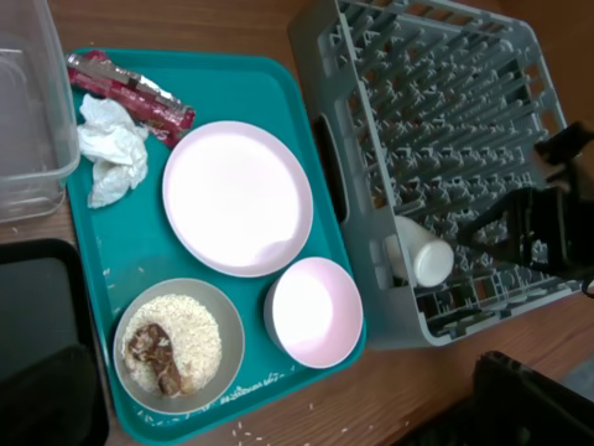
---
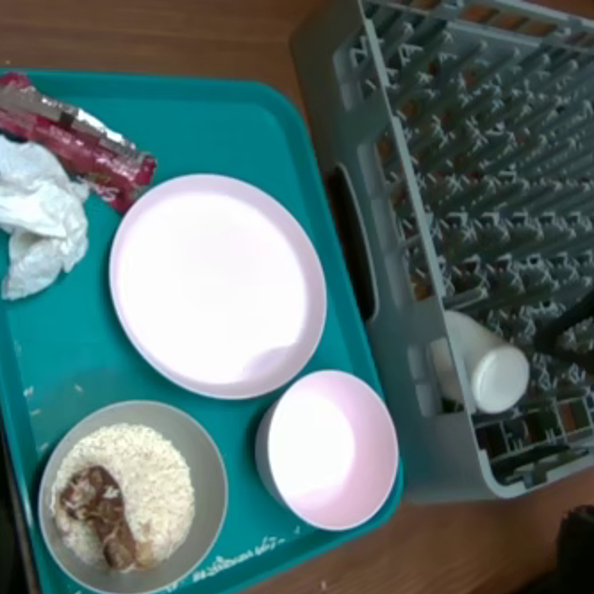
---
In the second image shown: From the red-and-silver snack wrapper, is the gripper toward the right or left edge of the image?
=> right
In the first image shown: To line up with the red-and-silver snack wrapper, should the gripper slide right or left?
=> left
